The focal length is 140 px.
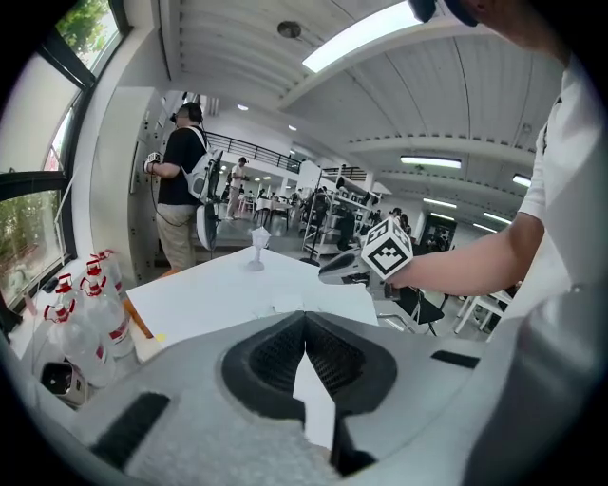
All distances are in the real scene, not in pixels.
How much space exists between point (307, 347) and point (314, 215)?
3.412m

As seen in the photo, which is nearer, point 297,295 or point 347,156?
point 297,295

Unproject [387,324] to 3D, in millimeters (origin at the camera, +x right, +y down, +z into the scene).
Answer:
(1023, 1016, 1470)

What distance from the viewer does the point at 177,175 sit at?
0.804 meters

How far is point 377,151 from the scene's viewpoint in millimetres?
2916

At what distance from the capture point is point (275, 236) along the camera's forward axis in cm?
348.9

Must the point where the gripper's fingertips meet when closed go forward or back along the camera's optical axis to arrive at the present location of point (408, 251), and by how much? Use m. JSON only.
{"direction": "forward", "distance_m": 0.093}

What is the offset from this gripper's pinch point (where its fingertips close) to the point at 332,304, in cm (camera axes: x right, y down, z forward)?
(9.6, 17.6, 38.4)

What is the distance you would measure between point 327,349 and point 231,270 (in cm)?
57.4

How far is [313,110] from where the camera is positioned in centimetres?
211.2

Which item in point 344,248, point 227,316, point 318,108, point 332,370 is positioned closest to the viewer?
point 332,370

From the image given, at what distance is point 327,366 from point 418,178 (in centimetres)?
498.4

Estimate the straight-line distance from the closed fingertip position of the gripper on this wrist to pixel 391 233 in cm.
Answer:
17.5

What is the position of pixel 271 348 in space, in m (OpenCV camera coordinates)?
(-0.017, 0.058, 0.065)

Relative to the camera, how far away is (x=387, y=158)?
122.88 inches

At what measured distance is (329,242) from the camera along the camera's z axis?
11.104ft

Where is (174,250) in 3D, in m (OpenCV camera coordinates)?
(-1.086, 0.073, 0.967)

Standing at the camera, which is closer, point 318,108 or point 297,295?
point 297,295

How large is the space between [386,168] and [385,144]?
1617 millimetres

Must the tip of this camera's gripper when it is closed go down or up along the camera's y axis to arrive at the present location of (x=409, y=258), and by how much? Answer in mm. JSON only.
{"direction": "up", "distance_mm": 25}

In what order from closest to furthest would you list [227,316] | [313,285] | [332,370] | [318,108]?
[332,370], [227,316], [313,285], [318,108]

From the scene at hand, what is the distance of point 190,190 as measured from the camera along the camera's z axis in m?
0.900

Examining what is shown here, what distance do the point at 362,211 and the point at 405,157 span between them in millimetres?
1820

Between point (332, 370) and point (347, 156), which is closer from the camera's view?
point (332, 370)

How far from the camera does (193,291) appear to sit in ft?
1.205

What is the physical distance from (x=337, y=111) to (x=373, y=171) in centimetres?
267.5

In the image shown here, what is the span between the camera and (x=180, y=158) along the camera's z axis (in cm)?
75.2
